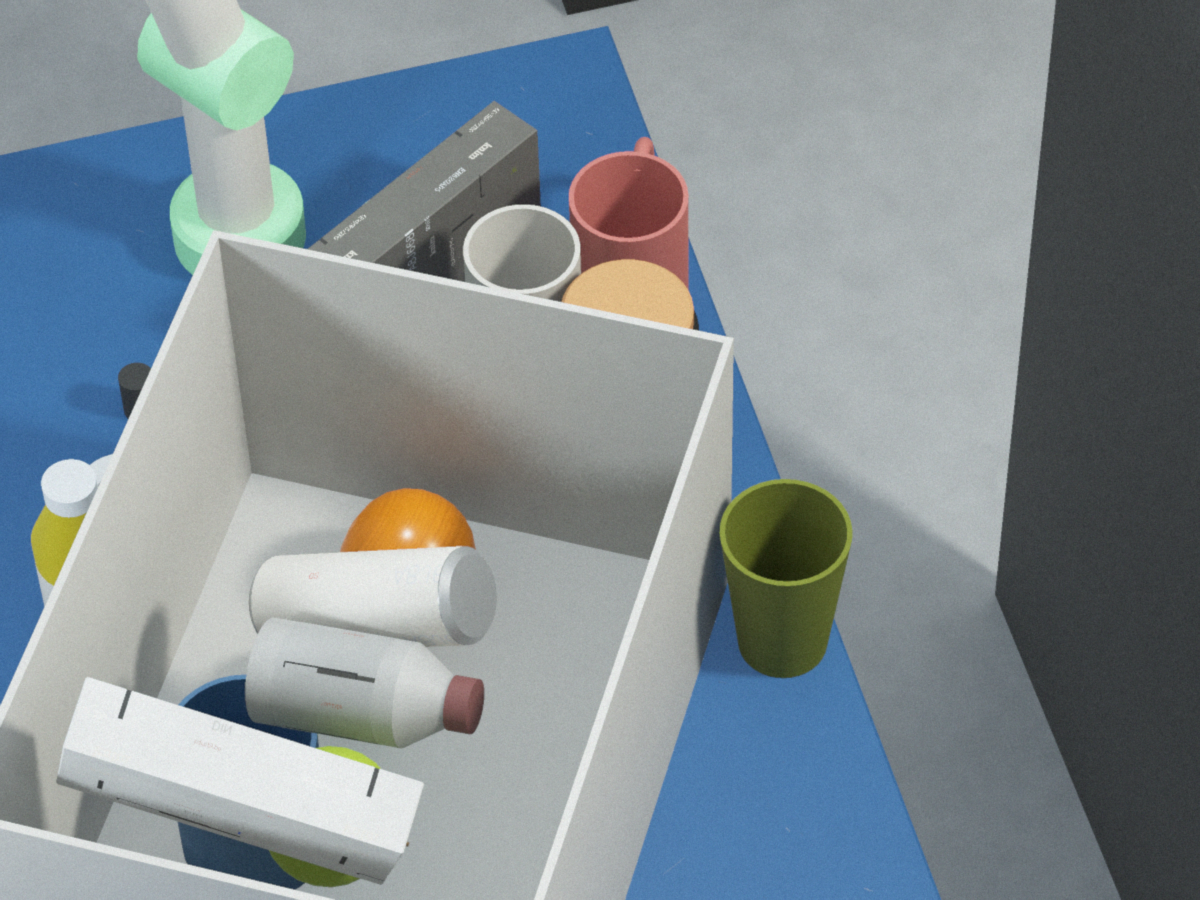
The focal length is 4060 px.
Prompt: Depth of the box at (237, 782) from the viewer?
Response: approx. 2.02 m

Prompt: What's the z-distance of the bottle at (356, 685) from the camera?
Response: approx. 2.15 m

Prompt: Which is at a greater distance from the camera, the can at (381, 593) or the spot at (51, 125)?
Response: the spot at (51, 125)

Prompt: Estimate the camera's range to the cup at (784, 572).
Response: approx. 2.35 m

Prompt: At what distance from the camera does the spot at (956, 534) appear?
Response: approx. 3.37 m

